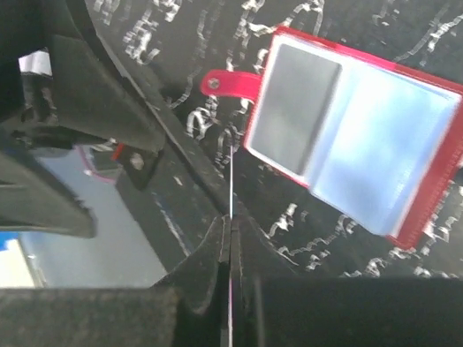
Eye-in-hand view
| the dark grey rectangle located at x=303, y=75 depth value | 27.4 cm |
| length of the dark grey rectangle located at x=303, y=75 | 8.4 cm |
